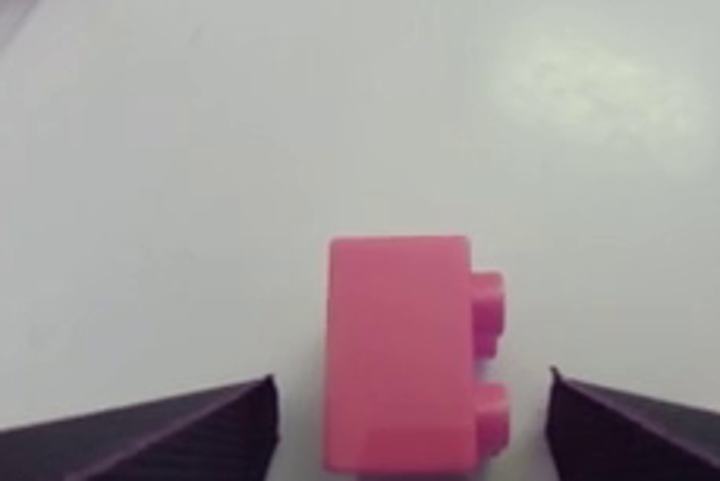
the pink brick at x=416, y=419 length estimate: 0.030 meters
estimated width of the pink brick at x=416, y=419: 0.020 meters
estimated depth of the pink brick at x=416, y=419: 0.084 meters
